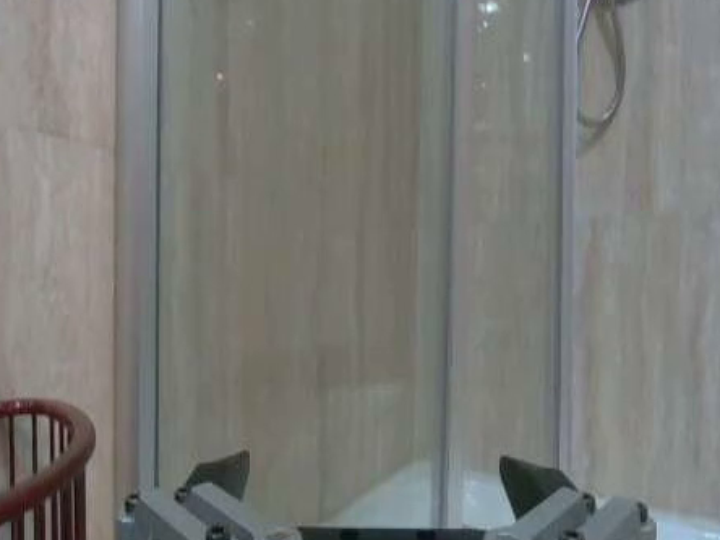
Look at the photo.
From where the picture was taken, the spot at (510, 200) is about 0.398 m away.
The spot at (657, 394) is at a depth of 0.980 m.
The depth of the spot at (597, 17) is 1.071 m.
